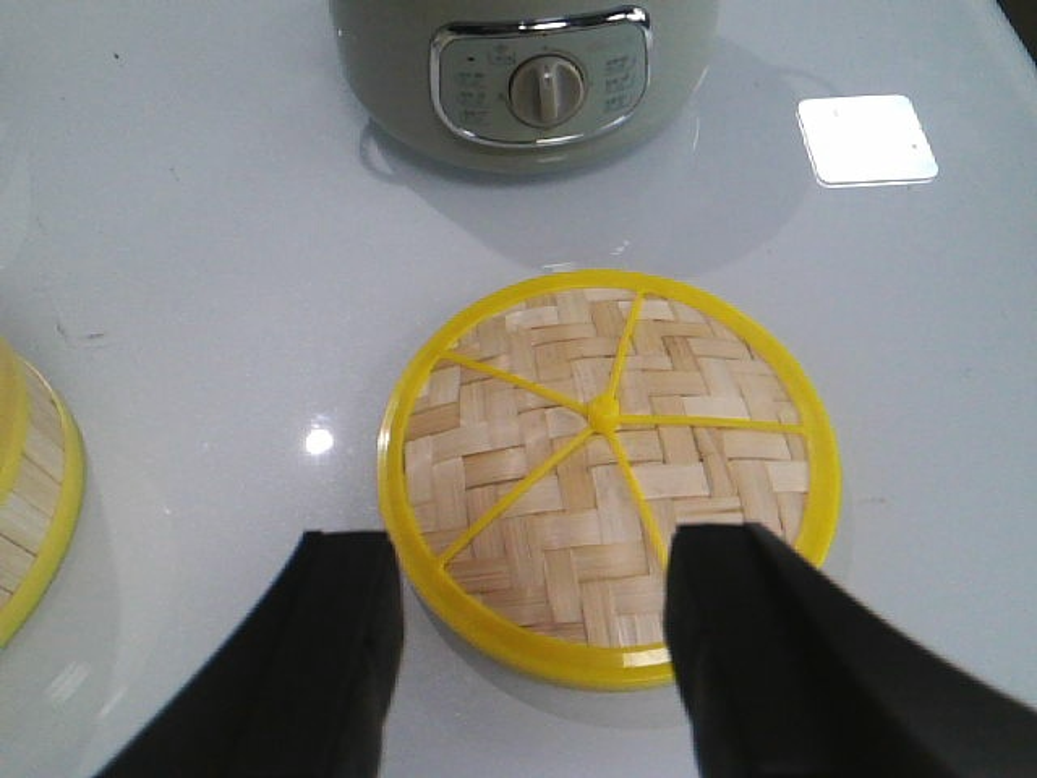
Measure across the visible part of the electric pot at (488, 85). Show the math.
Actual span ≈ 21.3 cm
Edges: (350, 85), (695, 85)
Apparent span = 695 - 350 = 345 px
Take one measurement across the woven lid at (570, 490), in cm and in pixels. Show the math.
Actual span ≈ 22.0 cm
Edges: (428, 601), (770, 337)
Apparent span = sqrt((770 - 428)^2 + (601 - 337)^2) = 432 px
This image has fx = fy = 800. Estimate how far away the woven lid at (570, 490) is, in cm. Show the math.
Distance = focal length * actual span / apparent span = 800 * 22.0 / 432 = 40.7 cm
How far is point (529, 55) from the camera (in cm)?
41.9
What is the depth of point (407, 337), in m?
0.456
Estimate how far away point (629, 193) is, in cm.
51.2
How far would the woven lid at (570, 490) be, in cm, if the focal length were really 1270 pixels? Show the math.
Distance = focal length * actual span / apparent span = 1270 * 22.0 / 432 = 64.7 cm
